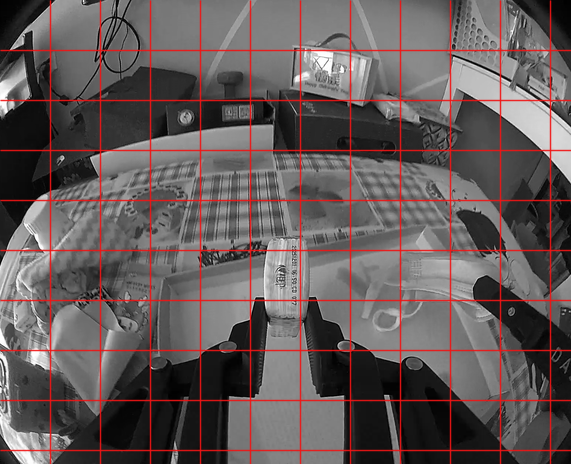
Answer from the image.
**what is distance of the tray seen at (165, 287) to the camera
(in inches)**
6.6 in.

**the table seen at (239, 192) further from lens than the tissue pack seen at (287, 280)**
Yes.

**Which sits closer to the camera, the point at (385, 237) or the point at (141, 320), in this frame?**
The point at (141, 320).

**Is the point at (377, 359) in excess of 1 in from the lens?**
Yes.

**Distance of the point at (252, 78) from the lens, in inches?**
20.9 in.

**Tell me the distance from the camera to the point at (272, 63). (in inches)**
19.9 in.

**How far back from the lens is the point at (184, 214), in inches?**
10.3 in.

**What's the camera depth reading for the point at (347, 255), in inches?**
8.7 in.

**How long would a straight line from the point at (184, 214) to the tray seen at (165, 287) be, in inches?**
4.7 in.

